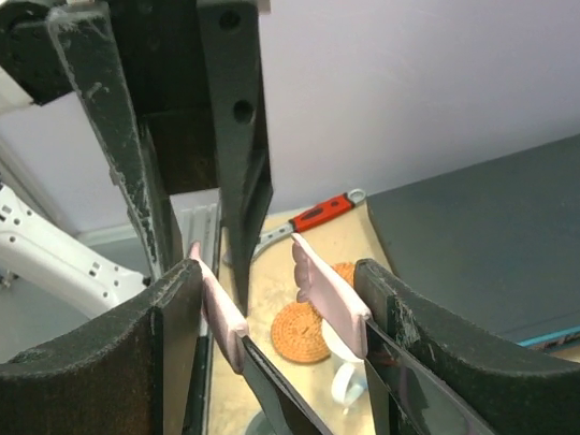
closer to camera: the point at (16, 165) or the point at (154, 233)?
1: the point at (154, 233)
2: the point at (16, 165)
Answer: 1: the point at (154, 233)
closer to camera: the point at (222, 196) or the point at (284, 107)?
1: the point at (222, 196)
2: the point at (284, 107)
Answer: 1: the point at (222, 196)
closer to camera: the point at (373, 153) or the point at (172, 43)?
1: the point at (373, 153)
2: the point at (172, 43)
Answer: 2: the point at (172, 43)
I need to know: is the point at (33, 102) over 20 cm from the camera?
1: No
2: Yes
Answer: 2: Yes
